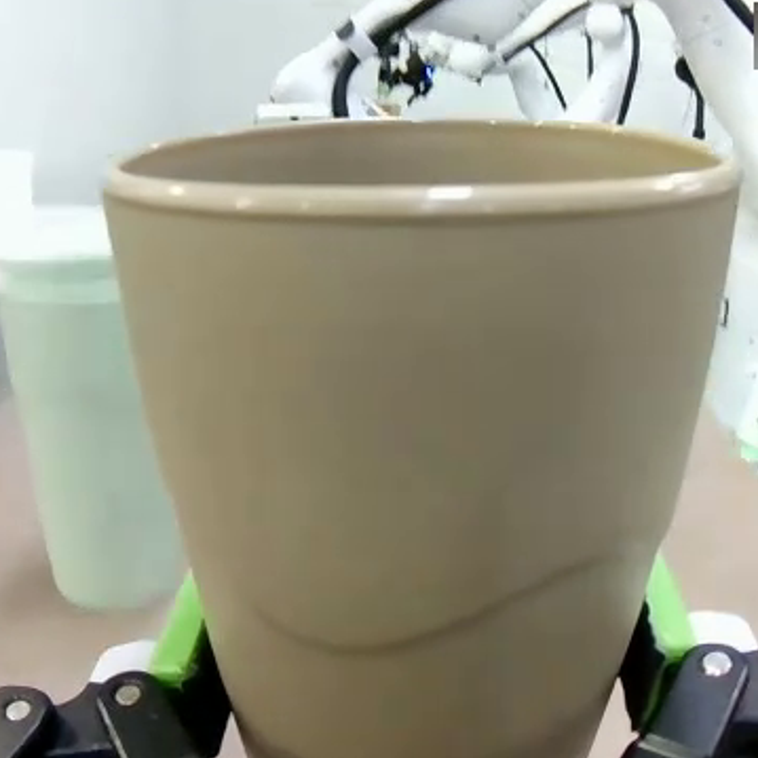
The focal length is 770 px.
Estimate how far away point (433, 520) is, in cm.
6.9
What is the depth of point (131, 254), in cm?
7.0
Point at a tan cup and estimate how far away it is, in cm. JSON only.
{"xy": [421, 338], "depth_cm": 6.0}
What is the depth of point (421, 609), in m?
0.075
